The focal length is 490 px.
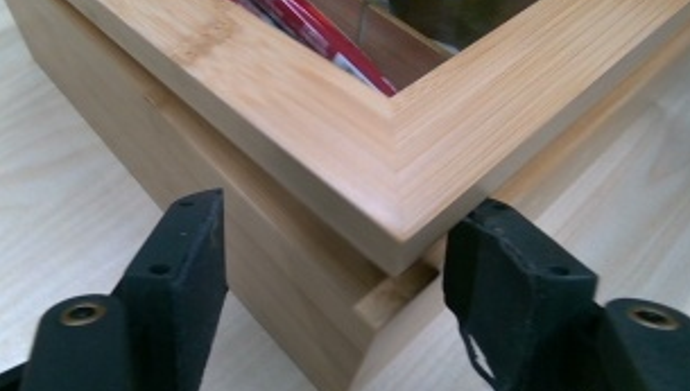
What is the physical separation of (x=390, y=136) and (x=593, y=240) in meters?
0.161

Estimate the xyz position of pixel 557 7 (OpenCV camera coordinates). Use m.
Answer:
(0.047, -0.042, 0.115)

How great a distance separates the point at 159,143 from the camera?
14.4 cm

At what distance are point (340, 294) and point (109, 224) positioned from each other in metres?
0.126

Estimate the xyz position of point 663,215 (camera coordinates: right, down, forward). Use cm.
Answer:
(13.6, 0.9, 22.4)

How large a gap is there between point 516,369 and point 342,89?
0.055m

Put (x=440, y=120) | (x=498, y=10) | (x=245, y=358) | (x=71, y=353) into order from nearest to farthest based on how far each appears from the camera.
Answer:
(x=71, y=353) → (x=440, y=120) → (x=245, y=358) → (x=498, y=10)

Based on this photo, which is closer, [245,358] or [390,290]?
[390,290]

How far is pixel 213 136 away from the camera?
4.99 inches

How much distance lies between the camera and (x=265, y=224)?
0.352ft

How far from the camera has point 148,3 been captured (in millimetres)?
103

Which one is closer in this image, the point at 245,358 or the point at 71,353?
the point at 71,353

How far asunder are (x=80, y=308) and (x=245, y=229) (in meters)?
0.058

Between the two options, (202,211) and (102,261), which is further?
(102,261)

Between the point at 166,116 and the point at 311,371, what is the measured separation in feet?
0.299

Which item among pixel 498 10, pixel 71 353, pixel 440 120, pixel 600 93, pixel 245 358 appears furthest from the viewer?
pixel 498 10

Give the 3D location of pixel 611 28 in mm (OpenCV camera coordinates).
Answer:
(56, -35, 110)

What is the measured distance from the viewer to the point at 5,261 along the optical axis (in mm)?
176

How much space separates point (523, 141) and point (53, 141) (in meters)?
0.205

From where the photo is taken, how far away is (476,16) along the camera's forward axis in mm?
183

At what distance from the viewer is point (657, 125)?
0.257m

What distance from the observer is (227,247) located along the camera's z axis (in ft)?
0.497

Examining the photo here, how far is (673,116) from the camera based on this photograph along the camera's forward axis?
26.2cm
